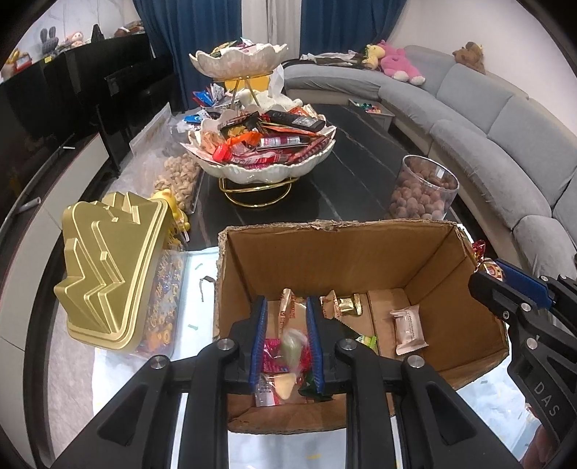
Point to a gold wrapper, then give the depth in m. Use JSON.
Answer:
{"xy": [342, 306], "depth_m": 0.266}

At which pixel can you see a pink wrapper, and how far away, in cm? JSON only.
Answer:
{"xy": [273, 357], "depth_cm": 20.2}

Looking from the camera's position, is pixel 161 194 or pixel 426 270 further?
pixel 161 194

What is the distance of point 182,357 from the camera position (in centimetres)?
23.3

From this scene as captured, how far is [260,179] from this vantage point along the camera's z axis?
0.329 m

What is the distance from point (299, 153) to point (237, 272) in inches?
9.13

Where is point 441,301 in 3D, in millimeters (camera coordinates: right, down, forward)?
(180, 76, 210)

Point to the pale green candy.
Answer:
(292, 344)

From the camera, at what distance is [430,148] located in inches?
40.42

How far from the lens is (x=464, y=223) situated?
3.081 feet

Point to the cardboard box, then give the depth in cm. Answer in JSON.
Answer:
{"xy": [336, 253], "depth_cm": 20.6}

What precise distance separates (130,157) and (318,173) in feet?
5.574

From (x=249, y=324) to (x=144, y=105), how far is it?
1.918 metres

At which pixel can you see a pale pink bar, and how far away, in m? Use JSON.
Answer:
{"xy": [408, 329], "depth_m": 0.224}

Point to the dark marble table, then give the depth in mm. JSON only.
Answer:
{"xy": [362, 180], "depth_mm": 470}

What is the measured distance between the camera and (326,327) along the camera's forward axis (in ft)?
0.289

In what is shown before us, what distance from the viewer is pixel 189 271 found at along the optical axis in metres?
0.315

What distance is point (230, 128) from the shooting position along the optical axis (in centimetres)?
42.1

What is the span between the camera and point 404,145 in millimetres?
1402

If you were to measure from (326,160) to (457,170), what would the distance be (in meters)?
0.825

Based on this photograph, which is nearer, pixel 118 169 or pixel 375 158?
pixel 375 158

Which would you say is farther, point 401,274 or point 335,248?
point 401,274

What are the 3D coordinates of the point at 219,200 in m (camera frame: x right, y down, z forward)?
(-0.135, -0.069, 0.424)
